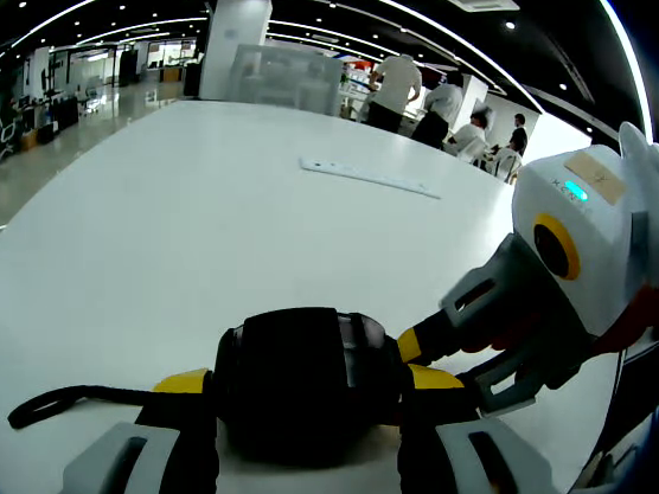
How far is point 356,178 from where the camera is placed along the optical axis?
1.333 ft

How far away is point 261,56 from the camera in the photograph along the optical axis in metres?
0.785

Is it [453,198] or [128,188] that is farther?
[453,198]

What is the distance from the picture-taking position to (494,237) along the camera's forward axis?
407 millimetres

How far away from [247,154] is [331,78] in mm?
765

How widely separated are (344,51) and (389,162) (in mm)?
6549

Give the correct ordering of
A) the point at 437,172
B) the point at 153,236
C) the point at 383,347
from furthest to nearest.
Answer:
1. the point at 437,172
2. the point at 153,236
3. the point at 383,347

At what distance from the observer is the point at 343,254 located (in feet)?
0.812

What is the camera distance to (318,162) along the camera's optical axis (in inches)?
16.28

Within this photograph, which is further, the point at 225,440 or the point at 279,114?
the point at 279,114

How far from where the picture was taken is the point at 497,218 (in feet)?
1.629

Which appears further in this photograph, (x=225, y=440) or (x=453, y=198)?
(x=453, y=198)

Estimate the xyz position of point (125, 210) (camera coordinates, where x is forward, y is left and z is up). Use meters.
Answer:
(0.207, 0.223, 0.041)

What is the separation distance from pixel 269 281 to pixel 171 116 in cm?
58.2

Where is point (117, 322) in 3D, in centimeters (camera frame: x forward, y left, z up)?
(12.5, 14.9, -5.4)

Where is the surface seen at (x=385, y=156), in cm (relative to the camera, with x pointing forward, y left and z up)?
(56.3, -13.5, 21.4)

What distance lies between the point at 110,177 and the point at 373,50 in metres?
6.970

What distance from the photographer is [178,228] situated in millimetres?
213

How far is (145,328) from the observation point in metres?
0.132

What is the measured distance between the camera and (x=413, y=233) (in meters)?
0.317

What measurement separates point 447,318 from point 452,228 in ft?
0.886

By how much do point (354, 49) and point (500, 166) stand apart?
487.6cm

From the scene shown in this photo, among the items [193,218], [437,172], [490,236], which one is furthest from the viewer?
[437,172]
